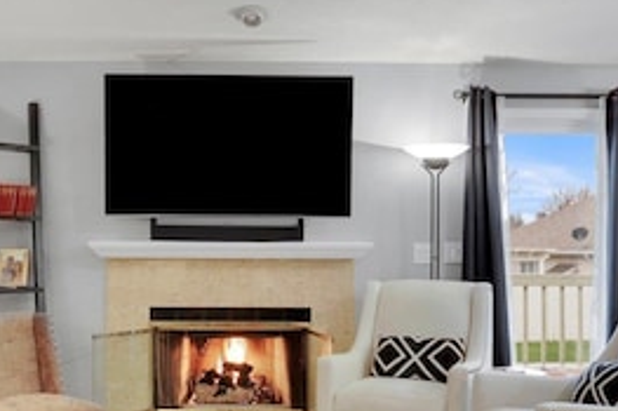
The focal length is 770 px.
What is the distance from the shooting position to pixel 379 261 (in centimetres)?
468

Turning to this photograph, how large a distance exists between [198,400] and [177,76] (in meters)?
1.93

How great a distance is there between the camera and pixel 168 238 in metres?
4.49

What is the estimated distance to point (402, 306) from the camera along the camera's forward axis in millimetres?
4108

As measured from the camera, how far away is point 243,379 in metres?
4.63

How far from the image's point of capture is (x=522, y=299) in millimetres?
4939

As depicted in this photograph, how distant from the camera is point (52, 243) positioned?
4460 millimetres

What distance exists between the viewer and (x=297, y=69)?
4.68m

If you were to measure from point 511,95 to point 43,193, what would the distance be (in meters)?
2.85

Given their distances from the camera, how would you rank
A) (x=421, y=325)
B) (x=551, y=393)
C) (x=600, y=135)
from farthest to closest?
(x=600, y=135) > (x=421, y=325) > (x=551, y=393)

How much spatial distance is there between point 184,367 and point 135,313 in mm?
457

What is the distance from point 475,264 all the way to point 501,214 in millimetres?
337

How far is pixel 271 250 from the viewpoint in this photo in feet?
14.7

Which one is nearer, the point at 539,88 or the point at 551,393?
the point at 551,393

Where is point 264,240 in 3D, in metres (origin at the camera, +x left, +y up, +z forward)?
(0.28, -0.21, 4.52)

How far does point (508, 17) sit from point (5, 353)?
3032 millimetres

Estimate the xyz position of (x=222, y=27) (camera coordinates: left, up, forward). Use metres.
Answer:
(0.47, 0.93, 4.05)

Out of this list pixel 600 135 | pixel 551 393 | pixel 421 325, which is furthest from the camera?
pixel 600 135

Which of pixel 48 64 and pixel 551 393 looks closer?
pixel 551 393

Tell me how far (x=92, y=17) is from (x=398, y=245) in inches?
86.3

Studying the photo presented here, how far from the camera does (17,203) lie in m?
4.17

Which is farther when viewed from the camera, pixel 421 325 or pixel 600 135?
pixel 600 135

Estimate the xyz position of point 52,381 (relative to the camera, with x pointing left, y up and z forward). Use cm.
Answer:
(130, -89, 373)
